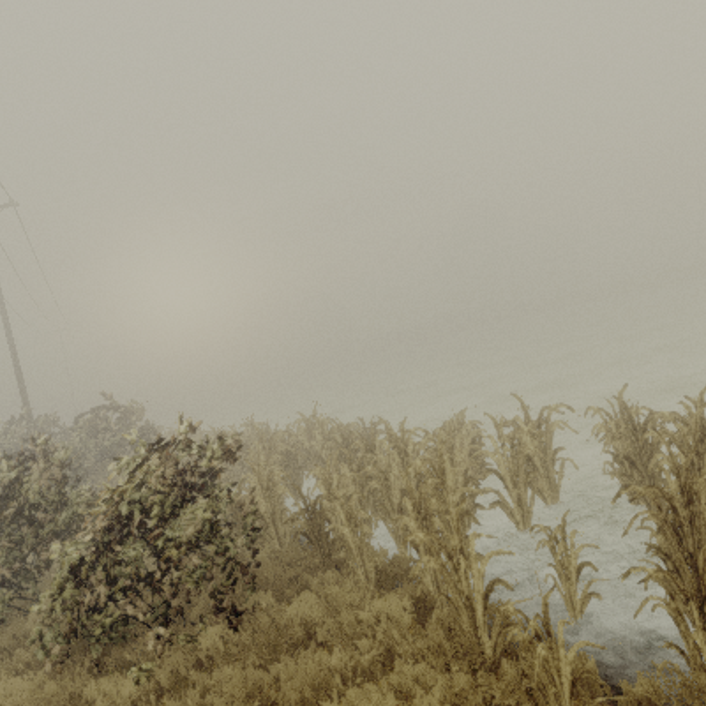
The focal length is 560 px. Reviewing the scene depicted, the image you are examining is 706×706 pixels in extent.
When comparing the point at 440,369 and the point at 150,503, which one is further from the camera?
the point at 440,369

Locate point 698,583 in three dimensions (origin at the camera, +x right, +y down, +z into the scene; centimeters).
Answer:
(298, 202, 503)

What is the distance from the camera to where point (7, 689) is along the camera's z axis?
594 centimetres

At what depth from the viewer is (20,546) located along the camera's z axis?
9353 mm

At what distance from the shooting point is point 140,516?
6342mm

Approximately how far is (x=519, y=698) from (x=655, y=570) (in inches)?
54.1

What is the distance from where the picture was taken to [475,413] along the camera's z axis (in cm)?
1915

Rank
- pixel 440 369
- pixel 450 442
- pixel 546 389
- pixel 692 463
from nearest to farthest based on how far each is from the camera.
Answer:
1. pixel 692 463
2. pixel 450 442
3. pixel 546 389
4. pixel 440 369

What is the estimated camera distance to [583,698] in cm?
445

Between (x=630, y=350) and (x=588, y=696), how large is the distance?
22.2 m

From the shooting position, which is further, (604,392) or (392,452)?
(604,392)

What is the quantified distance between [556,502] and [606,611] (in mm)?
3150

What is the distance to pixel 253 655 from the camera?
5827 millimetres

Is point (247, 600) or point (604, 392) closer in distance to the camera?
point (247, 600)

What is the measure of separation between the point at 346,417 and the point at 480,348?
2628 cm

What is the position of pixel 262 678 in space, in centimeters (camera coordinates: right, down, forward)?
(-96, 343, 578)

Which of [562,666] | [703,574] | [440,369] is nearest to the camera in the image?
[703,574]

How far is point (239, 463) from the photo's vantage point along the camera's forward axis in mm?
15506

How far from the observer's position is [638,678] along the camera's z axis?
4.43m
